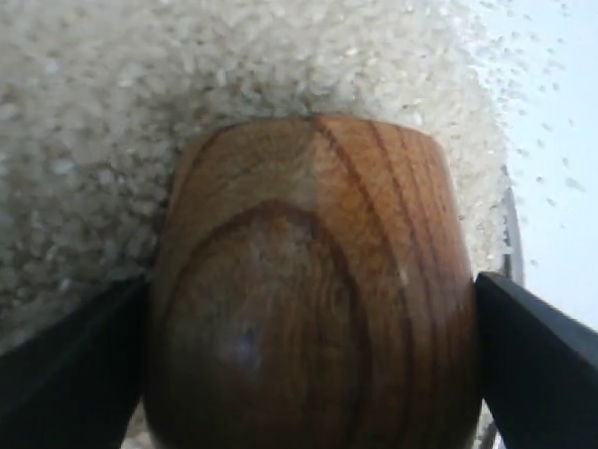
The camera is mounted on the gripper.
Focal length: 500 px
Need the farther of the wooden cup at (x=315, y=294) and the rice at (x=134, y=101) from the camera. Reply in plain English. Looking at the wooden cup at (x=315, y=294) and the rice at (x=134, y=101), the one further back is the rice.
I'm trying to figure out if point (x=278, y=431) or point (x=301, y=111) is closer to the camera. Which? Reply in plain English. Of point (x=278, y=431) and point (x=301, y=111), the lower depth value goes to point (x=278, y=431).
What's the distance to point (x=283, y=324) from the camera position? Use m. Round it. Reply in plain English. The z-distance from the camera to point (x=283, y=324) is 0.08 meters.
